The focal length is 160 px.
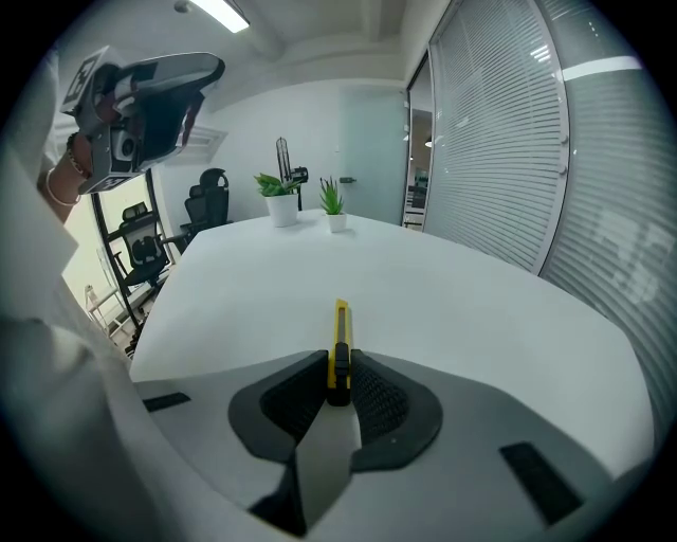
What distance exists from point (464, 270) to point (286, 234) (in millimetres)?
422

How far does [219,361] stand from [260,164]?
9.253ft

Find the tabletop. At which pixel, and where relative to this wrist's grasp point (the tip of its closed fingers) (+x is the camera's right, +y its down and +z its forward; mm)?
[465, 285], offset (196, -32, 96)

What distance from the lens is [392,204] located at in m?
2.149

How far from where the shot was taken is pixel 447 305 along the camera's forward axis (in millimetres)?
169

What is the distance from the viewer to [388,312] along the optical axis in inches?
6.45

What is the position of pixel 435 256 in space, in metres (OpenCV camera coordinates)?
(0.188, -0.029, 0.286)

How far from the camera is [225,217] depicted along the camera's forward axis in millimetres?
1278

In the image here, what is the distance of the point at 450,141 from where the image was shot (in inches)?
30.47

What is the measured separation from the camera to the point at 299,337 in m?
0.138

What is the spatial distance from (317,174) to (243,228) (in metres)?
1.966

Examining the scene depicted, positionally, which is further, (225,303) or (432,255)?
(432,255)

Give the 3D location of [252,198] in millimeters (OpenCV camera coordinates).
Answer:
(-1454, -1216, 2330)

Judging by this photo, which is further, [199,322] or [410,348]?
[199,322]

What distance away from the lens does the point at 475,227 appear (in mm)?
650

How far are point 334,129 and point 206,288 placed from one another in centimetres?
246.2

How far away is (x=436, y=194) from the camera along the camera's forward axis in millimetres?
1073

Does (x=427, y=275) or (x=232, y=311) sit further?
(x=427, y=275)
